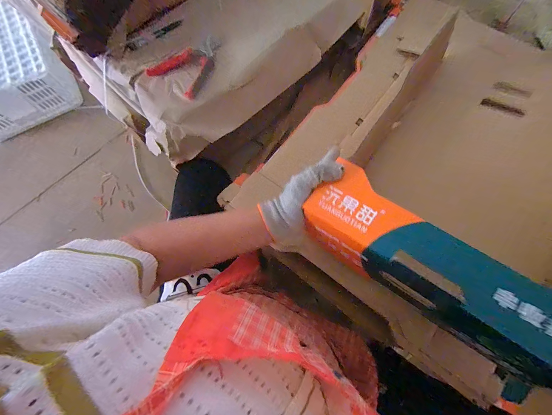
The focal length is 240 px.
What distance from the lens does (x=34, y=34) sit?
0.923 metres

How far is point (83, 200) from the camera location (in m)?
0.912

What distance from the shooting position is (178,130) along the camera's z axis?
16.98 inches

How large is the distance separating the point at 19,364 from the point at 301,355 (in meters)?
0.181

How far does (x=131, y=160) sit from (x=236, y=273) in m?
0.780

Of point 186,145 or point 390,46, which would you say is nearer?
point 186,145

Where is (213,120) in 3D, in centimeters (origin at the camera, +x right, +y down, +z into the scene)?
(-12.0, -16.8, 46.2)

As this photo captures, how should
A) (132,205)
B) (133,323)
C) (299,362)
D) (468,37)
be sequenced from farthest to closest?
(132,205) > (468,37) > (299,362) > (133,323)

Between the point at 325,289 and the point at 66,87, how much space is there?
130.5 cm

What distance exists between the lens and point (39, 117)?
995mm

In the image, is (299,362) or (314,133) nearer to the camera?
(299,362)

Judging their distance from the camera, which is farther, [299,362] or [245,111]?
[245,111]

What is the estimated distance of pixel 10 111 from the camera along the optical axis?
3.126ft

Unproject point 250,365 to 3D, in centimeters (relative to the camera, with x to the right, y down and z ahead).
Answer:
(-1.8, 11.1, 16.8)

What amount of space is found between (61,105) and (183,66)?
2.998 ft

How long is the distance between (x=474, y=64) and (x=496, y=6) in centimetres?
33.4

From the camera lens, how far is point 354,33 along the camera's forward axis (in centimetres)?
56.1

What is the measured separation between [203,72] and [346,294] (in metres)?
0.496

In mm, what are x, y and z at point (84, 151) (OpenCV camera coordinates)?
(-768, -222, 958)

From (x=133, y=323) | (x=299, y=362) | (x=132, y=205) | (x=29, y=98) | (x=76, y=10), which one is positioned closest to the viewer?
(x=133, y=323)

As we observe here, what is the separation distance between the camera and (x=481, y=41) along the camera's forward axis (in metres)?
0.521

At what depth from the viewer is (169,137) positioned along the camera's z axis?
0.442 meters

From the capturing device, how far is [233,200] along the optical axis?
441 millimetres
